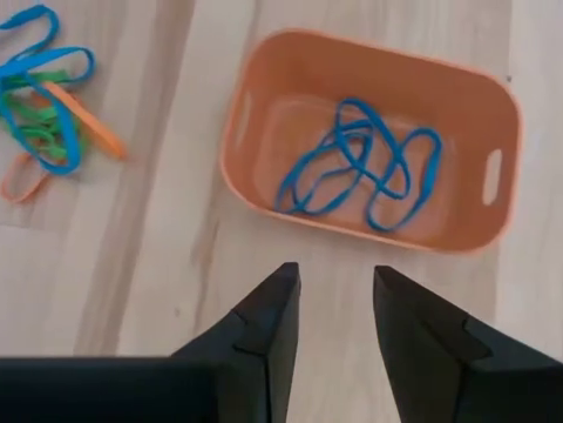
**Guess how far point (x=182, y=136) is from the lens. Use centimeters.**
It's about 26.1 cm away.

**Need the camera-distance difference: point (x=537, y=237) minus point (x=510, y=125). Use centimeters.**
Estimated 4.4 cm.

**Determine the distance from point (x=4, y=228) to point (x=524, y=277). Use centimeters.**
It's about 34.0 cm.

